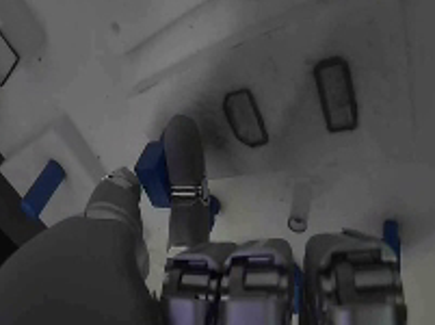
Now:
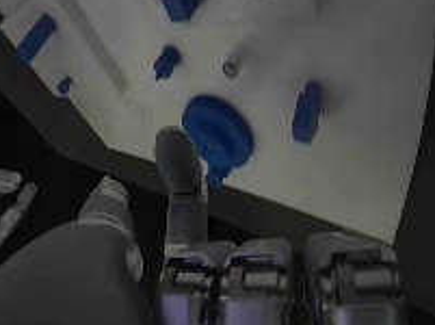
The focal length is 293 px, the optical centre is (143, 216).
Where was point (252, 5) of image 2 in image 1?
[332, 147]
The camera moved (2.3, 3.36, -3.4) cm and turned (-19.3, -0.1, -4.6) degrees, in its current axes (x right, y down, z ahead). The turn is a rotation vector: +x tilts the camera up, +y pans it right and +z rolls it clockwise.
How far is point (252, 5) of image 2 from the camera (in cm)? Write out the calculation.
Same point in image 1: (332, 147)
Lens distortion: too large to triangulate
Depth ~ 11.9 cm
